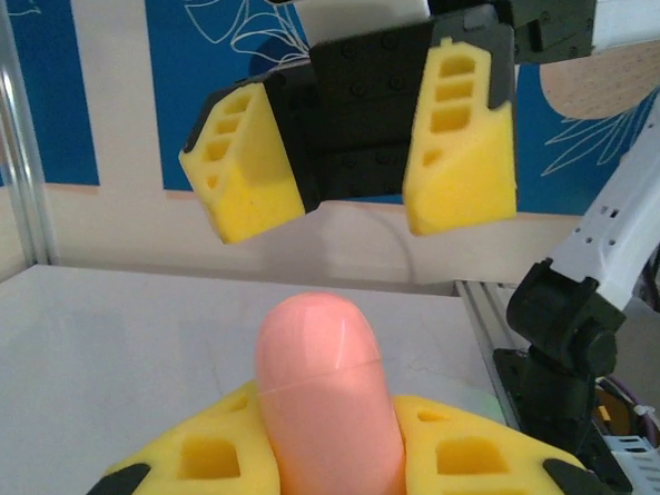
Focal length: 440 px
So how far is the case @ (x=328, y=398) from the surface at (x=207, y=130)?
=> The segment joining the case @ (x=328, y=398) and the surface at (x=207, y=130) has a length of 12.4 centimeters.
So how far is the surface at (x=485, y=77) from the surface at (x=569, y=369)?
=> The segment joining the surface at (x=485, y=77) and the surface at (x=569, y=369) has a length of 34.2 centimeters.
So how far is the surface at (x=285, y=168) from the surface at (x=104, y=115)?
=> The segment joining the surface at (x=285, y=168) and the surface at (x=104, y=115) has a length of 65.0 centimeters.
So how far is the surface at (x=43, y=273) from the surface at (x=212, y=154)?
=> The segment joining the surface at (x=43, y=273) and the surface at (x=212, y=154) has a length of 70.2 centimeters.
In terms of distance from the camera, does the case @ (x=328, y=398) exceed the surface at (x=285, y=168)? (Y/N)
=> N.
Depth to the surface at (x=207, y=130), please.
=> In camera coordinates, the surface at (x=207, y=130) has a depth of 15.9 centimeters.
